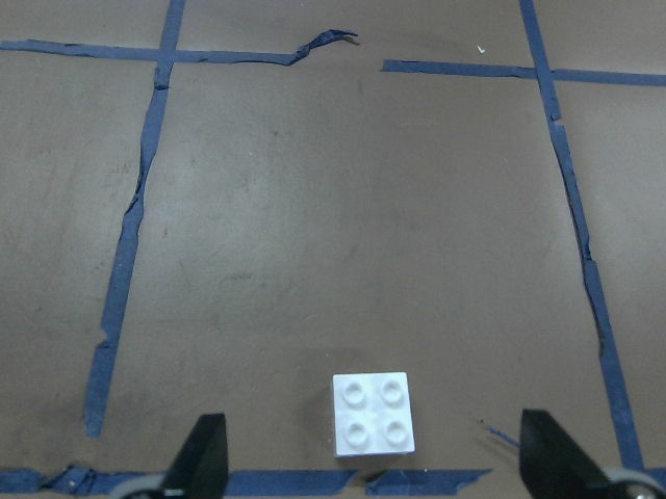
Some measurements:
Estimate how far from the lens the block is. Report lengths in mm.
201mm
left/right distance from the fingertips to the block
Report lengths in mm.
3mm to the right
